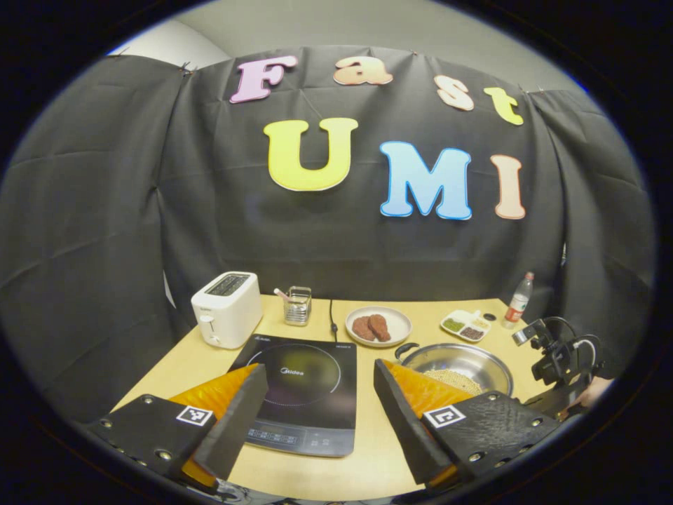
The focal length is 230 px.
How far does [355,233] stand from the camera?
0.852 meters

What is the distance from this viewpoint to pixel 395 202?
2.675 ft

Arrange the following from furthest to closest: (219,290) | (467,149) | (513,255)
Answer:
(513,255), (467,149), (219,290)

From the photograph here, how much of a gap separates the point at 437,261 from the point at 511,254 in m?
0.436

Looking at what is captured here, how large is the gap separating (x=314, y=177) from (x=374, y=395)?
810mm

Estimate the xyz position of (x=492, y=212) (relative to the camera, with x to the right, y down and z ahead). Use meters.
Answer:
(0.699, -0.207, 0.805)

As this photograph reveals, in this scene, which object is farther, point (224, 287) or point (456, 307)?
point (456, 307)

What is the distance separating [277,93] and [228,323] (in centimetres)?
100.5

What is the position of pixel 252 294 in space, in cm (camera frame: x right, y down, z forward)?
(-26.4, 15.0, 66.1)

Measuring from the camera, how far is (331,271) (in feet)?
2.932

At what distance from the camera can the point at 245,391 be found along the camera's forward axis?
101 millimetres

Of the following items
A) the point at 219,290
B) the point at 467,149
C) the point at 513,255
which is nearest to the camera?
the point at 219,290

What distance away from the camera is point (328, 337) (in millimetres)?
662

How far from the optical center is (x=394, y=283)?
90.6 centimetres

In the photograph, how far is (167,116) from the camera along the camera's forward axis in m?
0.643

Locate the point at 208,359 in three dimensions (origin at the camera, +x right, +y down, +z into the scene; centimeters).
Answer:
(-35.5, 34.2, 48.4)

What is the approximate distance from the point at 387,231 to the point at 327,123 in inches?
21.27

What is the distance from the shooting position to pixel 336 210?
0.828 meters

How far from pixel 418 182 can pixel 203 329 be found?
932mm

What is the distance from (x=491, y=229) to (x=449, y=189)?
0.299 m

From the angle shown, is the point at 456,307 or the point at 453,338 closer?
the point at 453,338

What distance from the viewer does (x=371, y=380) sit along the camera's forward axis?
1.538 ft
